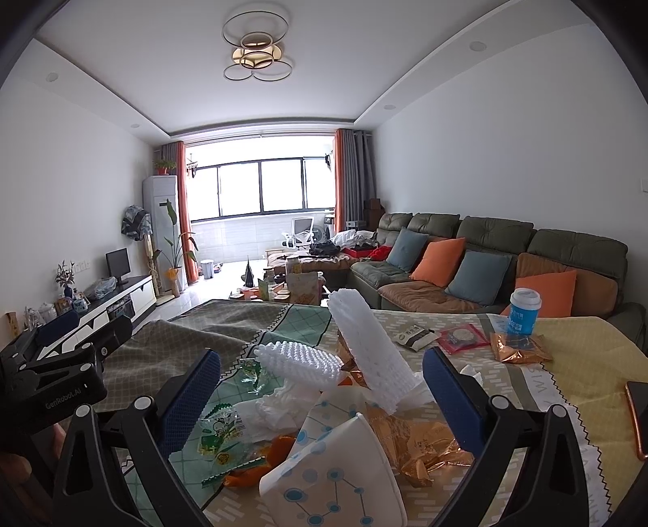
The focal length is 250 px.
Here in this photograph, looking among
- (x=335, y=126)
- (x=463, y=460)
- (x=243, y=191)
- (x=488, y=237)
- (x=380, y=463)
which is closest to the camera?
(x=380, y=463)

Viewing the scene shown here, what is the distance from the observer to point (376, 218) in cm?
350.0

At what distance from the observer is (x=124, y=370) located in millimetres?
255

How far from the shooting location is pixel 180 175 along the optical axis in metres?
3.133

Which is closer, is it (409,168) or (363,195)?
(409,168)

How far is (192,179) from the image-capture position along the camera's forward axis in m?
4.201

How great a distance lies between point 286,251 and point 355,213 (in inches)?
48.93

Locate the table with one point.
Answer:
(567, 365)

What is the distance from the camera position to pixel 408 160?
2.709 metres

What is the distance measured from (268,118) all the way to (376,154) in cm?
177.0

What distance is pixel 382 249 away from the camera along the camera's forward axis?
2.604m

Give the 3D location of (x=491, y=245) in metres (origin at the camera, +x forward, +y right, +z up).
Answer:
(1.405, 1.170, 0.234)

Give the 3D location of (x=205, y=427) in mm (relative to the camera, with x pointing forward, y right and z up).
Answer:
(193, -112, -143)

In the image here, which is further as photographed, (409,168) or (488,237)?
(409,168)

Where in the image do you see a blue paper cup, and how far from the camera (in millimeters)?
(524,310), 287 millimeters

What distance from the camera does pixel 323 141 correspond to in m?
4.053

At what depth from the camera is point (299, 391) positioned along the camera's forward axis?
0.210 meters

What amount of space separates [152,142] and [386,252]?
3.723m

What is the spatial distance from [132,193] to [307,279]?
296.7cm
